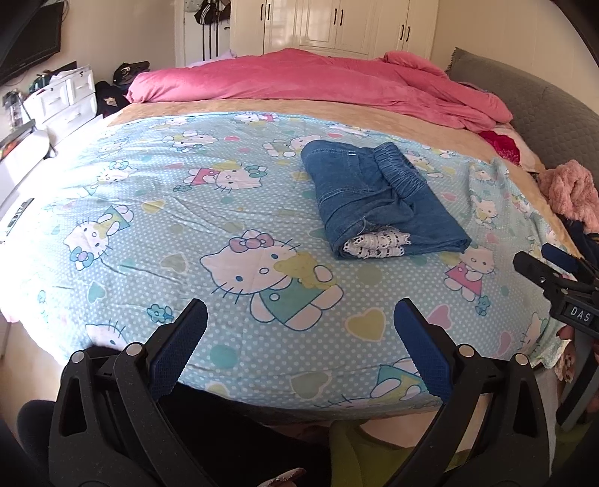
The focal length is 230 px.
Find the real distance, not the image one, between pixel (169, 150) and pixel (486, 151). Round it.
106 cm
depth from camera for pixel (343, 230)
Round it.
21 cm
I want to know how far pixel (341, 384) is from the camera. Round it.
16 cm
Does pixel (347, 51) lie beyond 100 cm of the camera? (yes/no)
yes
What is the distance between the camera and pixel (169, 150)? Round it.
37 cm
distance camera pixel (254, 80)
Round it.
63 cm
